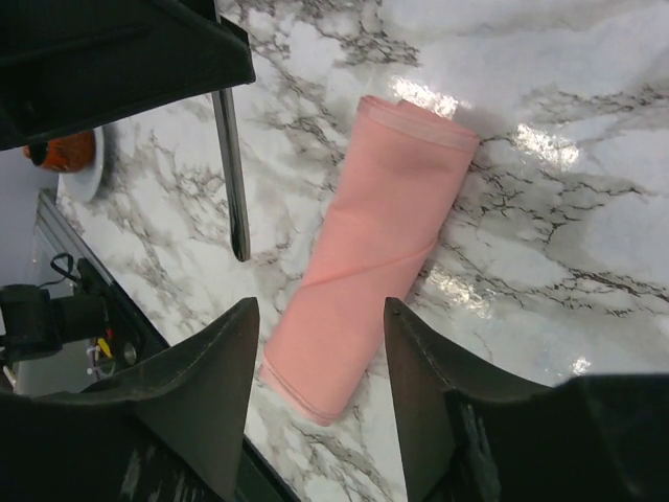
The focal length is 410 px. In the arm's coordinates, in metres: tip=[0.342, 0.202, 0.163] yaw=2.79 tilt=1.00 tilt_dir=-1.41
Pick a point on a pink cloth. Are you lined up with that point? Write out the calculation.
Pink cloth: at (410, 156)
Spot straight below the gripper: (465, 273)
Offset right in the image: about -0.023 m
Offset up in the image: about 0.072 m
Image right, in the arm's axes = (cos(yaw), sin(yaw)) = (cos(2.79), sin(2.79)) = (-0.939, 0.344)
Image up, in the arm's axes = (-sin(yaw), cos(yaw)) = (-0.344, -0.939)
Move = offset right * image right + offset up * image up = -0.023 * (-0.939, 0.344) + 0.072 * (-0.344, -0.939) = (-0.003, -0.076) m
Goal = tip + move = (0.342, 0.202) + (-0.003, -0.076) = (0.339, 0.126) m
Distance to move = sqrt((-0.003)^2 + (-0.076)^2) = 0.076 m
Lined up (within 0.02 m)? 0.076 >= 0.02, so no
